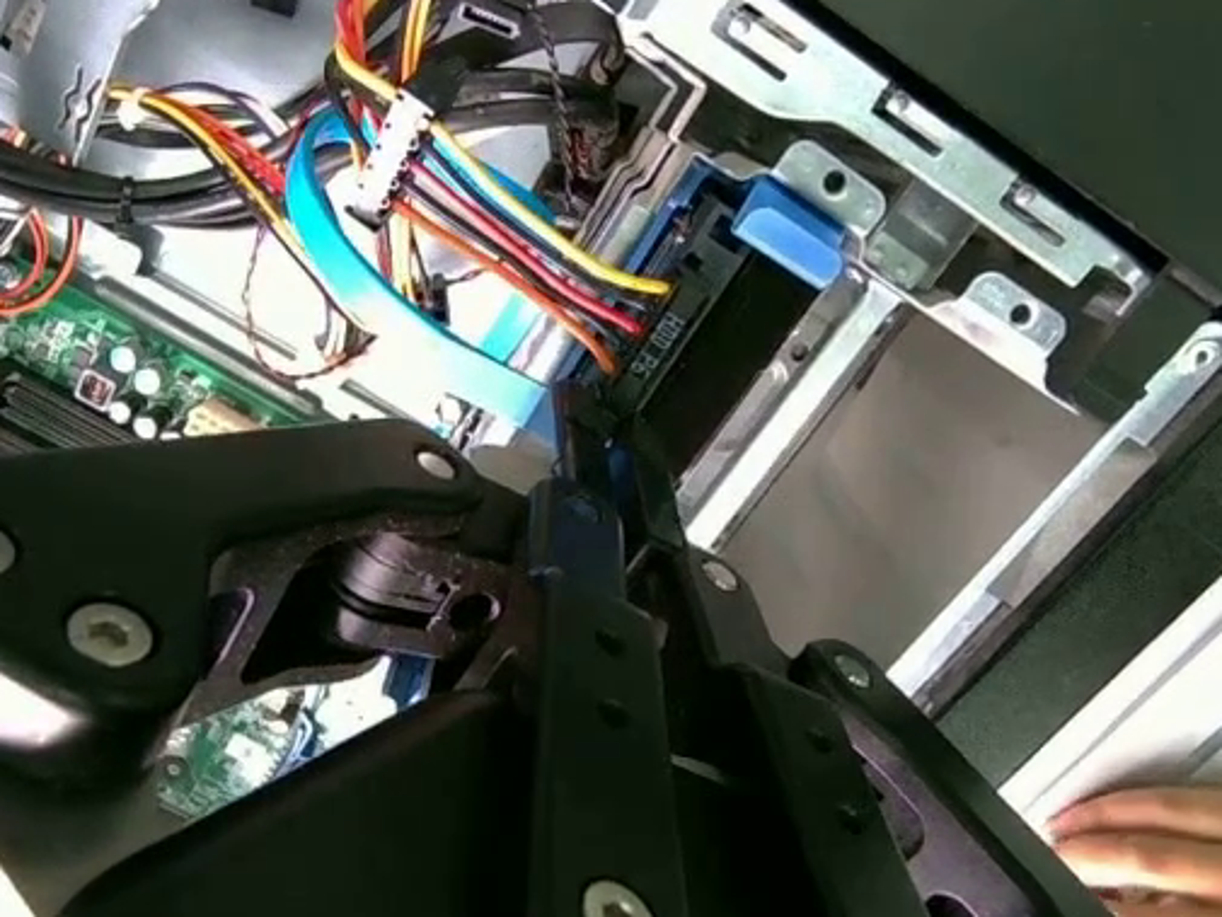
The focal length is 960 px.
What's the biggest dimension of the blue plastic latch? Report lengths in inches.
0.7 inches
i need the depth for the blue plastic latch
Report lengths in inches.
5.4 inches
